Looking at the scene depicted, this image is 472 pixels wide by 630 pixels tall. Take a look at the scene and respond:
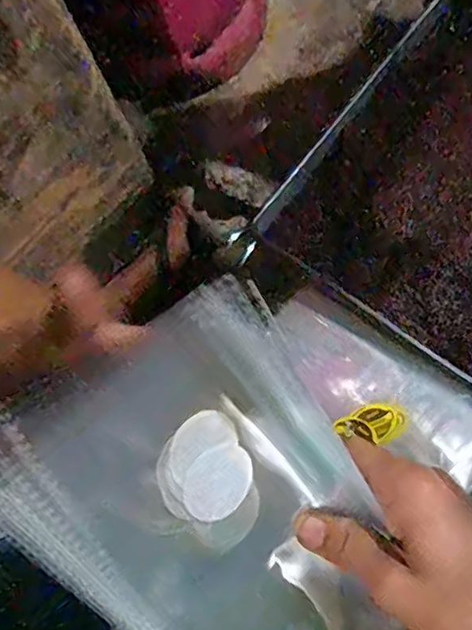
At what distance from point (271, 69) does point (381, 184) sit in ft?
1.63

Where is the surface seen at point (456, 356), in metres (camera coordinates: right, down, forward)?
(0.199, 0.038, 0.494)

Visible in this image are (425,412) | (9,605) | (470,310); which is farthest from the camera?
(470,310)

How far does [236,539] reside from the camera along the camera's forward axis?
277 mm

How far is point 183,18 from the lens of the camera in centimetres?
88.1

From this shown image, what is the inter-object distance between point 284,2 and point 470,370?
28.65 inches

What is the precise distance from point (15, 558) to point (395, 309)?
1.186 ft

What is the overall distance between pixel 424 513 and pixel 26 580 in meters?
0.30

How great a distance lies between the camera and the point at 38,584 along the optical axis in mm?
406

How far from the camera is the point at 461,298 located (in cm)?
50.6

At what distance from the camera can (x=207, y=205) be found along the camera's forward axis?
2.731ft

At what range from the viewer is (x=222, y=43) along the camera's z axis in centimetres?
92.9

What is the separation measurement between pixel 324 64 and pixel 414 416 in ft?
2.27

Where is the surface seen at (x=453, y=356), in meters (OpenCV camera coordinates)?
(0.196, 0.038, 0.495)

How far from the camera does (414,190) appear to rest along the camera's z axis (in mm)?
530

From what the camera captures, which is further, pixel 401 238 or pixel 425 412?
pixel 401 238

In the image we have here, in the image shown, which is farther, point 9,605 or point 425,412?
point 425,412

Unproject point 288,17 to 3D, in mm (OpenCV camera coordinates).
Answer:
(90, -453, 964)

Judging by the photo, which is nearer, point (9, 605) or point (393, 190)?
point (9, 605)

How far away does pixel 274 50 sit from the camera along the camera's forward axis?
3.148 ft

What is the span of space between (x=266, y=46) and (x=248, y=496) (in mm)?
849

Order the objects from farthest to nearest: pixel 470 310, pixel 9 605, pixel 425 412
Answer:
pixel 470 310 > pixel 425 412 > pixel 9 605

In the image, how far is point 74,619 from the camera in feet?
1.29
